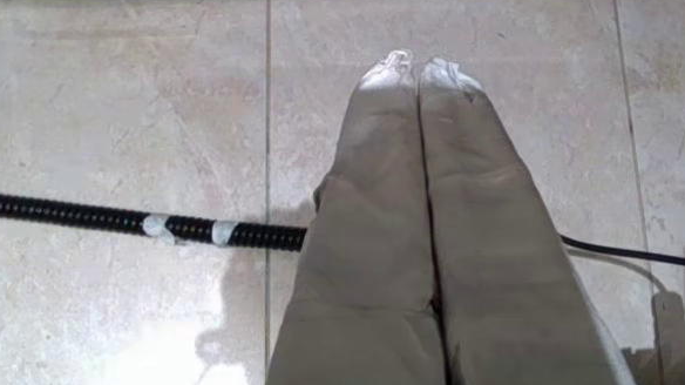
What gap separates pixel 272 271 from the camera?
670 millimetres

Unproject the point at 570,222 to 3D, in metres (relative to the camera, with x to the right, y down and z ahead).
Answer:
(0.200, 0.025, 0.676)

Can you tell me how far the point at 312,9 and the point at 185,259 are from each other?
0.258 metres

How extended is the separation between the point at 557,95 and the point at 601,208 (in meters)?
0.109

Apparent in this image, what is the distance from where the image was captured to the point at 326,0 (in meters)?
0.717

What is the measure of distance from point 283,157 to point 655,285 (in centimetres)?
34.1

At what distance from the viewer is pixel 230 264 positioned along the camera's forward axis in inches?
26.41

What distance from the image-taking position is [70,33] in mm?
710

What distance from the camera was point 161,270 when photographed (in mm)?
670

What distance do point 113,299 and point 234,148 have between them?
167mm

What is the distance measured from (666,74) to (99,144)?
524 mm

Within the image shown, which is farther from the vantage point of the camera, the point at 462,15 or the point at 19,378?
the point at 462,15

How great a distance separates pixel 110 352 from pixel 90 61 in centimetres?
26.3

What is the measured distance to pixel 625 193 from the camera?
67.9cm

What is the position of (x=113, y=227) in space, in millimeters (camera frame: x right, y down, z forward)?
(-198, 29, 666)

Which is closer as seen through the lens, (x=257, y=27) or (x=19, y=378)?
(x=19, y=378)

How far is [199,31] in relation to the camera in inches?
28.01

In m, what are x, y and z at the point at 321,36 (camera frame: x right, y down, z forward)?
(-0.019, -0.146, 0.710)

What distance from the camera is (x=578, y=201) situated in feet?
2.224

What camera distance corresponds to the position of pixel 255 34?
0.711m
